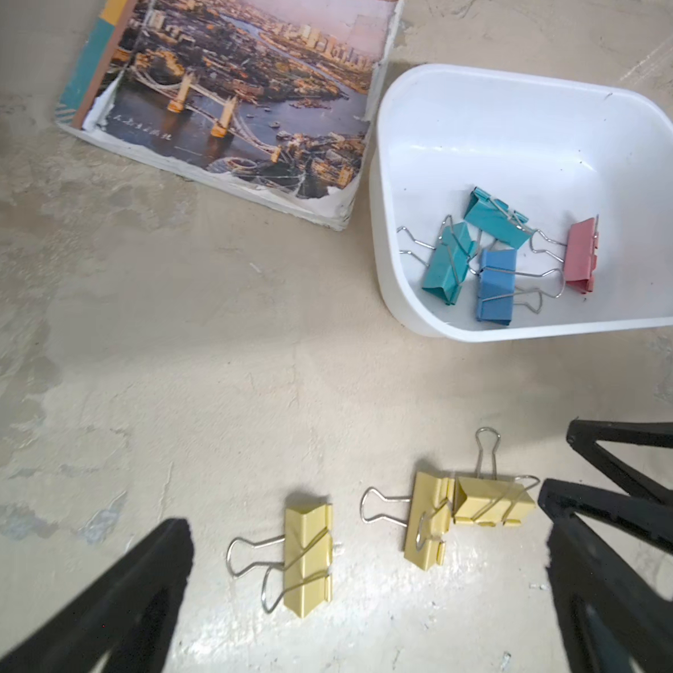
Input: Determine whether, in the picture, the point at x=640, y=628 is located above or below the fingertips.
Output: below
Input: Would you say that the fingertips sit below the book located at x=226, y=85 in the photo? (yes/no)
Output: yes
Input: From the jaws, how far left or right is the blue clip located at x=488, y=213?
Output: 3 inches to the right
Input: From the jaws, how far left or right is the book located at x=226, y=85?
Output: 4 inches to the left
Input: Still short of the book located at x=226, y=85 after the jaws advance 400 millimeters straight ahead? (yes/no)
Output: no
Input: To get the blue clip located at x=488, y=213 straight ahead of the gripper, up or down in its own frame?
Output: up
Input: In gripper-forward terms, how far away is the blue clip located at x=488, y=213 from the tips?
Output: 9 inches
